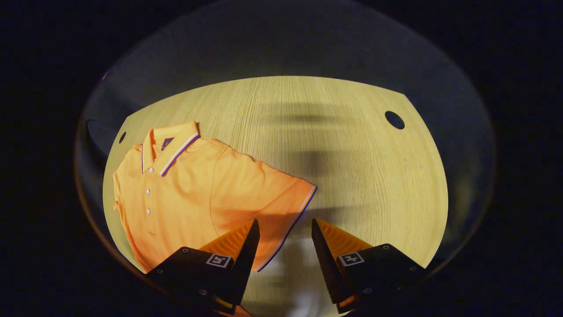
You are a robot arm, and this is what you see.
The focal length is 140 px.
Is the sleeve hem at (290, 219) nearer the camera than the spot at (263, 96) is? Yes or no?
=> yes
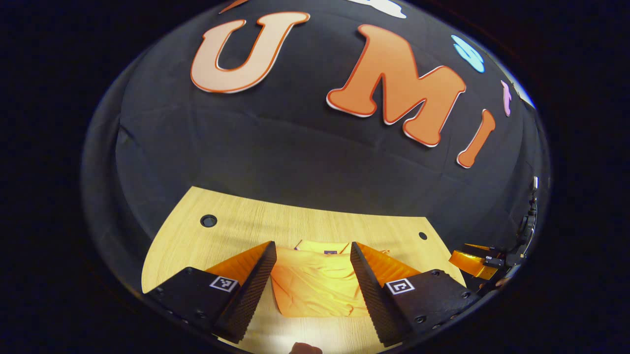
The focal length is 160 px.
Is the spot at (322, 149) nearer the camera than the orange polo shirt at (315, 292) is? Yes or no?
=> no
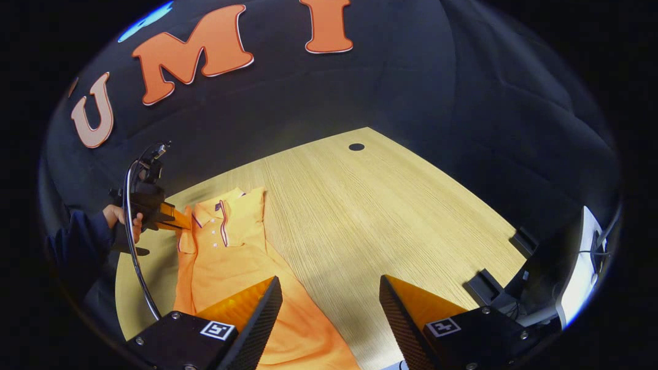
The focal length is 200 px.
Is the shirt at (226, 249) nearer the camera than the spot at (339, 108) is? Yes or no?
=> yes
